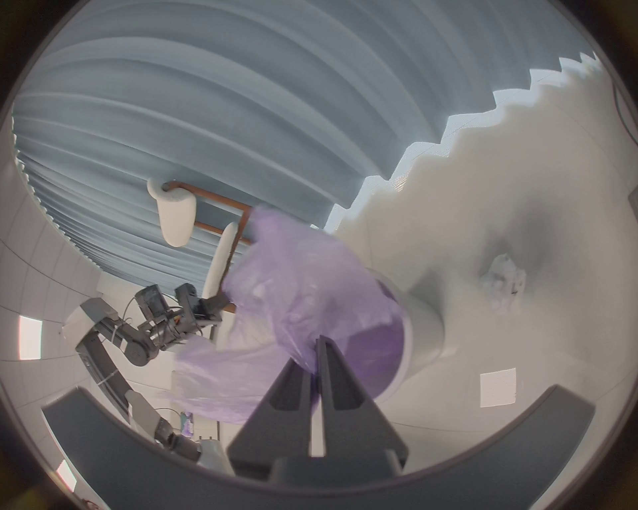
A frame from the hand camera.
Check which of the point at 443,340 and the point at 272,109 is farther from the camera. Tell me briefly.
Looks like the point at 272,109.
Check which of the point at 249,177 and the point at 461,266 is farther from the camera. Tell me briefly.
Looks like the point at 249,177.
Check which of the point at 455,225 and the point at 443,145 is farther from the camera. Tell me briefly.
Looks like the point at 443,145.
